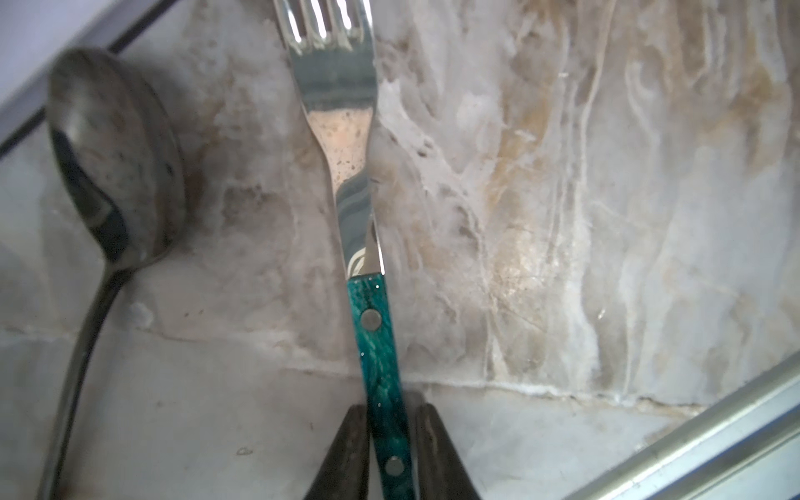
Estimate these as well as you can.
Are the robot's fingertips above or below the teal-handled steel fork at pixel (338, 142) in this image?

below

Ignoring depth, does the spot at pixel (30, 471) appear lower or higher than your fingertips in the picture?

lower

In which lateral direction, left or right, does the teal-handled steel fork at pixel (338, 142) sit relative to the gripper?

left

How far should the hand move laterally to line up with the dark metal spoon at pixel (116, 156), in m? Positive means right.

-0.069

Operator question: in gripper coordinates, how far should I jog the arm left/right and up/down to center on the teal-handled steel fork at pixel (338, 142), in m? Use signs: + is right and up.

[-0.017, 0.080]

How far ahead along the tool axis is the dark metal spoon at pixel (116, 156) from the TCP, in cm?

1.0

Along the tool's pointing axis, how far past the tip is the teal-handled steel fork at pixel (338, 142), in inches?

1.0

